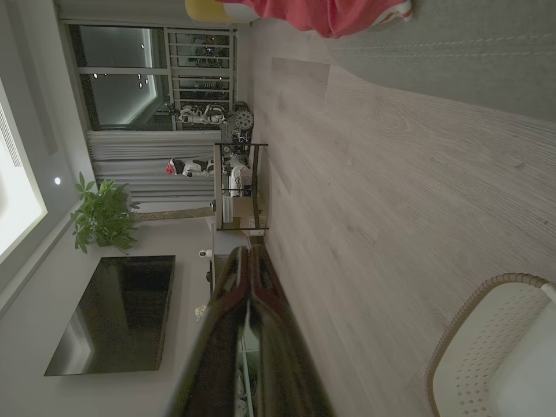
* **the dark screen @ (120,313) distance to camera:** 2.30 m
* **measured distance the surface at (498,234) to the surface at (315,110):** 0.99 m
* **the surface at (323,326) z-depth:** 1.38 m
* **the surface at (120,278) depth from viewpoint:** 2.65 m
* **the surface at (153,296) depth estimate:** 2.48 m
